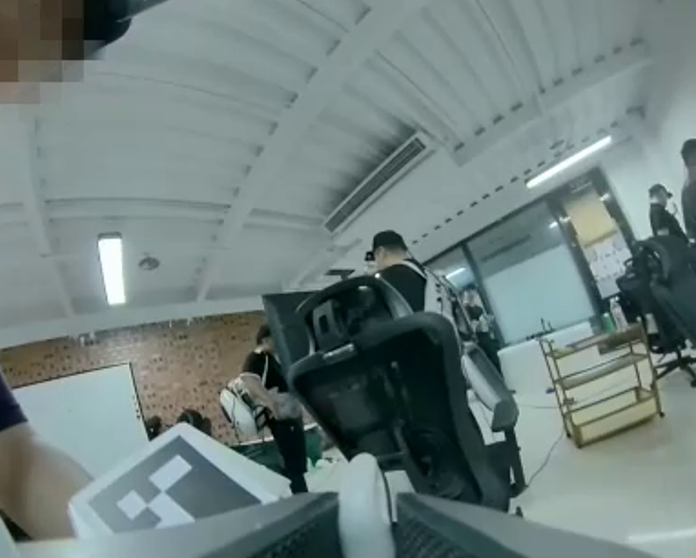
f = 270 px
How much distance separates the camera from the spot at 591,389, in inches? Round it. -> 74 in from the camera.
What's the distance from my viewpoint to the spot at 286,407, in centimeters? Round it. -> It's roughly 191 cm from the lens.
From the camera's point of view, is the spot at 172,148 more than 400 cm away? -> no
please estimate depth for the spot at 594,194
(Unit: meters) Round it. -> Looks like 3.34 m.
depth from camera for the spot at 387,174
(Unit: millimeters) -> The depth is 2653 mm.
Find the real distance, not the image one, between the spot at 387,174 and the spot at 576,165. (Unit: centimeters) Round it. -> It comes to 318 cm.
